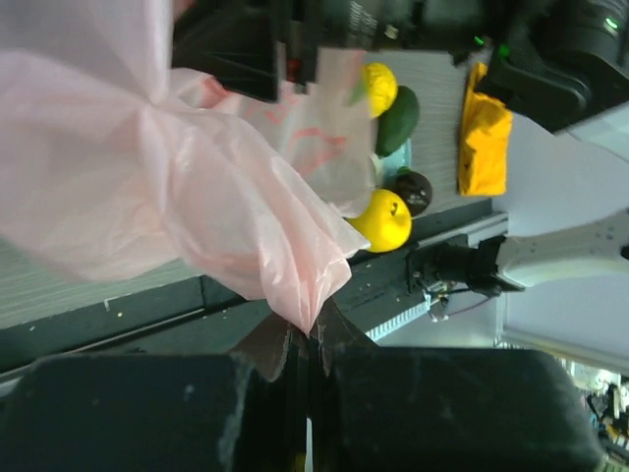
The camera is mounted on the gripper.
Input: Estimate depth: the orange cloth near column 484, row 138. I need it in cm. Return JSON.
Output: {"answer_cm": 68.6}
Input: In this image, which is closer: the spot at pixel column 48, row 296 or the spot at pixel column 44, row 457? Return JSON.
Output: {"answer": "spot at pixel column 44, row 457"}
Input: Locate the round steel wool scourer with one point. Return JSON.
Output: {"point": null}
